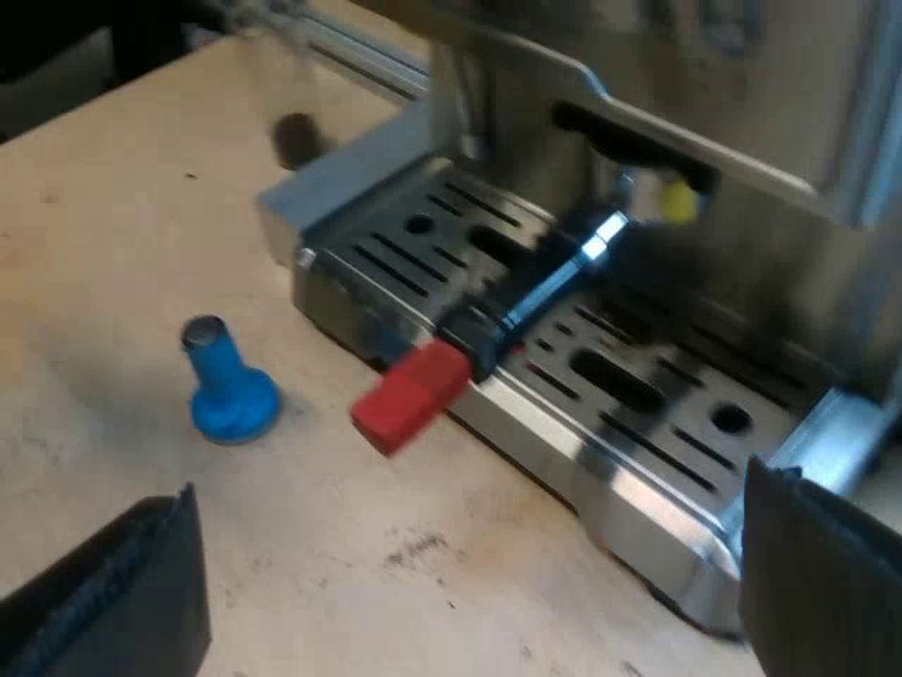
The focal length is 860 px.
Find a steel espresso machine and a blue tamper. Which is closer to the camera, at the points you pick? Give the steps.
Steel espresso machine: at (727, 127), depth ≈ 25.6 cm
Blue tamper: at (236, 401), depth ≈ 48.1 cm
Comparison: 25.6 < 48.1
Closer to the camera: steel espresso machine
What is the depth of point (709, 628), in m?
0.384
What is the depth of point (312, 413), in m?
0.503
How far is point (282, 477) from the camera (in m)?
0.474
